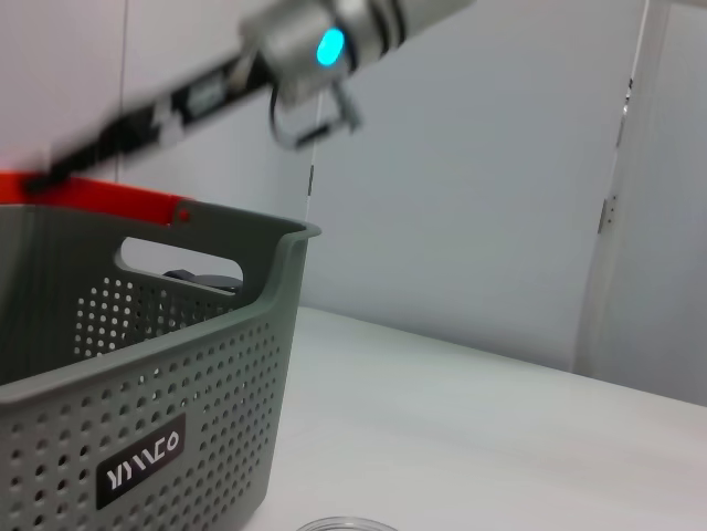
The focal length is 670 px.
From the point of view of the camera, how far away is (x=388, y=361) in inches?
31.95

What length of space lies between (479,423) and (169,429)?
41.5cm

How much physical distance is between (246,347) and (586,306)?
2.050 ft

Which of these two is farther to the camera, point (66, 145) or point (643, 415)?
point (643, 415)

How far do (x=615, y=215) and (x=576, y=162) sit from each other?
0.083 meters

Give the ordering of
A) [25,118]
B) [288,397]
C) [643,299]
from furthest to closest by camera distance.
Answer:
[643,299]
[288,397]
[25,118]

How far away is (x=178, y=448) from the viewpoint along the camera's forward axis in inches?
12.87

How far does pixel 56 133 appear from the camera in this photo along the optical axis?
54.6cm

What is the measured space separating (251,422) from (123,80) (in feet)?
1.168

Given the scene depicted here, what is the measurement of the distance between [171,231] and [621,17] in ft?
2.035

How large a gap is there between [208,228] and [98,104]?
0.589 ft

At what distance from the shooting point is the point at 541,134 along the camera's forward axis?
864 millimetres

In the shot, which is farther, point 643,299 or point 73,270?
point 643,299

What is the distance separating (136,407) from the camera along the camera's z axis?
29.0cm

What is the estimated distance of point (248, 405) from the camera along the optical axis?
39.1 cm

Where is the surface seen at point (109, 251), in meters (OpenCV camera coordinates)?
(-0.181, -0.014, 0.518)

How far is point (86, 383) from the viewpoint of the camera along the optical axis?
0.845 ft

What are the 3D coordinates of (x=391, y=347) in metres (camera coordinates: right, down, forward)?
(0.058, 0.100, 0.863)

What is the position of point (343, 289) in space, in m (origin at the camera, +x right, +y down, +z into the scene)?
(-0.005, 0.028, 0.986)

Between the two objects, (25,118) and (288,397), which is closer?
(25,118)

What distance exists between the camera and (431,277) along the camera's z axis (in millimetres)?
940

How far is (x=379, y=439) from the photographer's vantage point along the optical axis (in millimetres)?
595

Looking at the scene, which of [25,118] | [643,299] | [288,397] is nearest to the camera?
[25,118]
